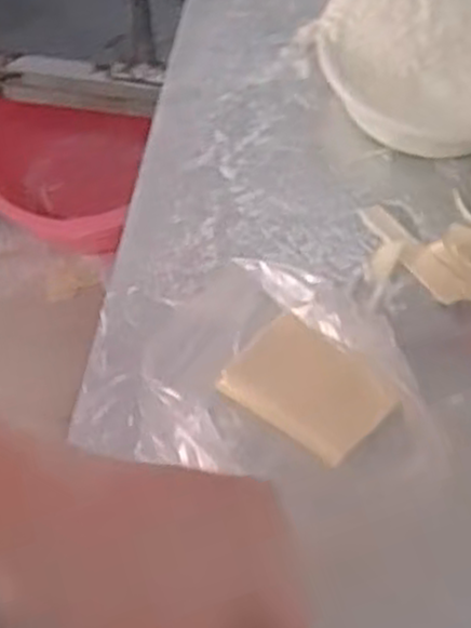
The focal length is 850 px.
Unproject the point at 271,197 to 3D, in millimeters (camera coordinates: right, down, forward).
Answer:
(30, -96, 710)

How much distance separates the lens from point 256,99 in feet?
2.496

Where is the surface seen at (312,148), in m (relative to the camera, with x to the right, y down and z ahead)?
(0.065, -0.140, 0.733)

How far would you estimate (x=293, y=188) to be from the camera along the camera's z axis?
28.03 inches

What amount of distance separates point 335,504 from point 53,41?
91.9 centimetres

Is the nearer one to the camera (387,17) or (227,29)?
(387,17)

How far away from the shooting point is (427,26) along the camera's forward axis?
0.697m

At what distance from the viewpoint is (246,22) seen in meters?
0.806

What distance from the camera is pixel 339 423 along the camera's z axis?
1.925 ft

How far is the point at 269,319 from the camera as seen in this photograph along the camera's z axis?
628 millimetres

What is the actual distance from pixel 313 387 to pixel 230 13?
0.403 meters

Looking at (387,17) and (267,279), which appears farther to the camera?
(387,17)

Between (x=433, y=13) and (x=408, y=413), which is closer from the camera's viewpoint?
(x=408, y=413)

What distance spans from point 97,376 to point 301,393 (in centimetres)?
15.4

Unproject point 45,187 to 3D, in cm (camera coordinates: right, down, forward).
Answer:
(-38.8, -25.8, 174.0)

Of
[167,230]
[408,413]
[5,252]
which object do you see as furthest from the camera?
[5,252]

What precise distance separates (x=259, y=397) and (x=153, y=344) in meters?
0.087

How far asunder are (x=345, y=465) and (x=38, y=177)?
4.281ft

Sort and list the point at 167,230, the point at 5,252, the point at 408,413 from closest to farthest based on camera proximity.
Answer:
the point at 408,413
the point at 167,230
the point at 5,252

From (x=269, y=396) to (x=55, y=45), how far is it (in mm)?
827

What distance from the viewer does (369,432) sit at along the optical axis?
0.587 m

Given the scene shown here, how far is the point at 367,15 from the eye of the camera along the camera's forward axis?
708 millimetres

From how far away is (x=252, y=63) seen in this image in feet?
2.557
